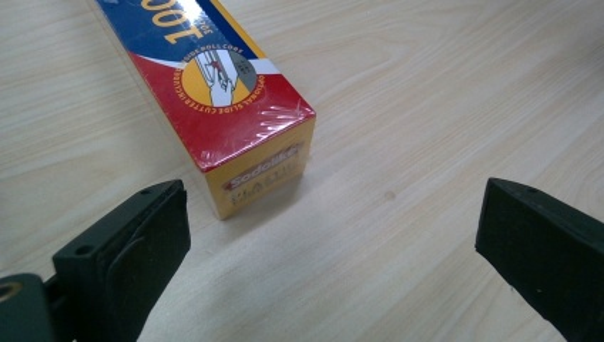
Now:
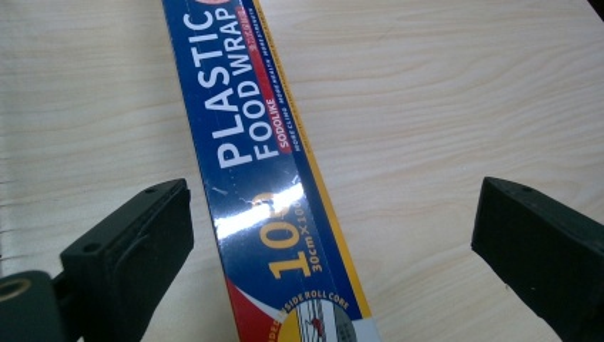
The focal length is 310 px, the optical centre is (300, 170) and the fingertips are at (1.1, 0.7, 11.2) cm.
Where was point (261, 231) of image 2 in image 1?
[153, 18]
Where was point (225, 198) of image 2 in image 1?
[118, 7]
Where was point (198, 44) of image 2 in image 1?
out of view
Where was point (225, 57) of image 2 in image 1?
out of view
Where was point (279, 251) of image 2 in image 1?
[172, 27]
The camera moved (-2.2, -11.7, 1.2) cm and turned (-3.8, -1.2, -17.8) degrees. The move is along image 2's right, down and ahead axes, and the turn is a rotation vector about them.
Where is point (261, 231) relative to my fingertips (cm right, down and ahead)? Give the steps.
In image 1: (153, 18)
Lens distortion: small
Corrected for the turn = (153, 18) rotated by (3.8, 1.2, 17.8) degrees = (213, -45)
Disparity in y = -45 - 231 = -276 px
Pixels from centre = -45 - 170 = -215 px
Depth = (focal length * move down - pixels from centre * move ahead) / disparity = (310 * (-11.7) - (-215) * 1.2) / (-276) = (-3627 - (-258)) / (-276) = -3369 / (-276) = 12.2 cm
Right of the camera = (x - centre x) * depth / focal length = (261 - 300) * 12.2 / 310 = -1.5 cm
Down from the camera = (y - centre y) * depth / focal length = (231 - 170) * 12.2 / 310 = 2.4 cm
From the fingertips = (right, down, depth) - fingertips = (-1.5, 2.4, 12.2) - (1.1, 0.7, 11.2) = (-2.6, 1.7, 1.0) cm
Between the fingers? no
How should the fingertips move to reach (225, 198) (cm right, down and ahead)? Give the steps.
In image 1: (118, 7)
Lens distortion: small
Corrected for the turn = (118, 7) rotated by (3.8, 1.2, 17.8) degrees = (182, -67)
Disparity in y = -67 - 198 = -265 px
Pixels from centre = -67 - 170 = -237 px
Depth = (focal length * move down - pixels from centre * move ahead) / disparity = (310 * (-11.7) - (-237) * 1.2) / (-265) = (-3627 - (-284.4)) / (-265) = -3342.6 / (-265) = 12.6 cm
Right of the camera = (x - centre x) * depth / focal length = (225 - 300) * 12.6 / 310 = -3.0 cm
Down from the camera = (y - centre y) * depth / focal length = (198 - 170) * 12.6 / 310 = 1.1 cm
From the fingertips = (right, down, depth) - fingertips = (-3.0, 1.1, 12.6) - (1.1, 0.7, 11.2) = (-4.1, 0.4, 1.4) cm
Between the fingers? maybe
